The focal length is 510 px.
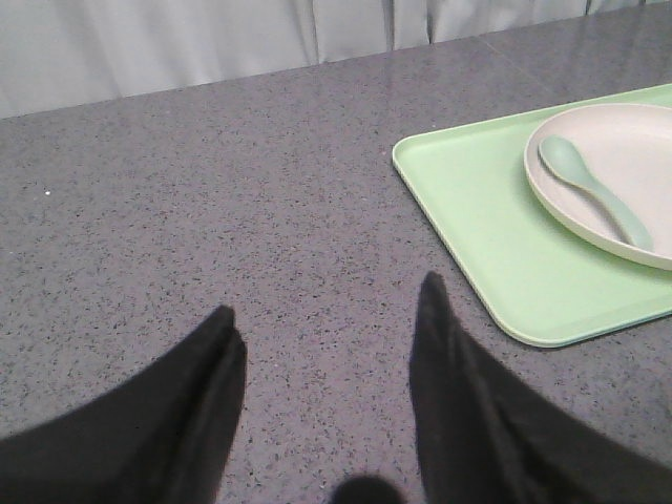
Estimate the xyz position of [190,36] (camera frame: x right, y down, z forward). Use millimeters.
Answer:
(-180, -237, 637)

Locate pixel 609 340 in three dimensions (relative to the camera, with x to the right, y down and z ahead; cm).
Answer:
(18.7, 7.7, 35.7)

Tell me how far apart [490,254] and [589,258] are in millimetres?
76

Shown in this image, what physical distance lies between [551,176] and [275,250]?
0.863 feet

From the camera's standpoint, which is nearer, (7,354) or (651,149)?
(7,354)

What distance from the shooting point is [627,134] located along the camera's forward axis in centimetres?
52.3

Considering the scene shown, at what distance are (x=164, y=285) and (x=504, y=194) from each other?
1.010 feet

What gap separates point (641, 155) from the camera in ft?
1.66

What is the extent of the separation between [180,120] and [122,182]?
0.12 m

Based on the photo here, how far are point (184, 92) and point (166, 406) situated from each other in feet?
2.09

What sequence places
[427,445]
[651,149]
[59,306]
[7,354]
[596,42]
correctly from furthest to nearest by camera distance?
[596,42] > [651,149] > [59,306] > [7,354] > [427,445]

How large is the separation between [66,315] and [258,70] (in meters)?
0.42

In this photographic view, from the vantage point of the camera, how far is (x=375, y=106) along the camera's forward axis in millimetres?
612

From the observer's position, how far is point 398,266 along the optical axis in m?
0.42

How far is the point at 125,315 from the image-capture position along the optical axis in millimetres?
393

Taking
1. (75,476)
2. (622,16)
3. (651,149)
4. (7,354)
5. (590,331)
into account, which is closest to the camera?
(75,476)

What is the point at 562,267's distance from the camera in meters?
0.41

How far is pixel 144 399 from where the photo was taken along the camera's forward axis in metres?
0.08

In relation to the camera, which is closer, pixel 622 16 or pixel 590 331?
pixel 590 331

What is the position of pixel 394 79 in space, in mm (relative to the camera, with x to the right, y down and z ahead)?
(73, -192, 662)

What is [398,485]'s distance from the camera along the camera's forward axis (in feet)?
0.96

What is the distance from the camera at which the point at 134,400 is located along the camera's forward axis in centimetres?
7.8

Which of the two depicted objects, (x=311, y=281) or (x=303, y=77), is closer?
(x=311, y=281)
